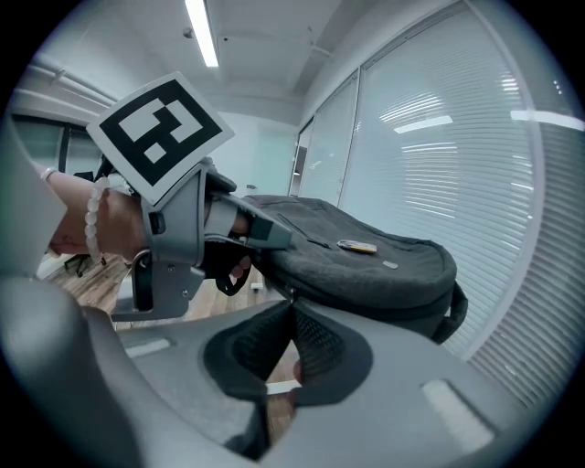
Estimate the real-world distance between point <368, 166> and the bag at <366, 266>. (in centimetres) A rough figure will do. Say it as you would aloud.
ninety centimetres
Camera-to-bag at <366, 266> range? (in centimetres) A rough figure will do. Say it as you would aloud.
sixteen centimetres
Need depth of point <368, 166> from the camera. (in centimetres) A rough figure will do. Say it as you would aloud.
eighty centimetres
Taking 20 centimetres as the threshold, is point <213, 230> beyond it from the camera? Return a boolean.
false
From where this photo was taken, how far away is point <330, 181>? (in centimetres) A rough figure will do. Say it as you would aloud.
one hundred twenty-five centimetres
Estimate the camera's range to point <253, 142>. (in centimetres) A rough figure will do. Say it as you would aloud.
two hundred fifty-three centimetres
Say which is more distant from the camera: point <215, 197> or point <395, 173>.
point <395, 173>
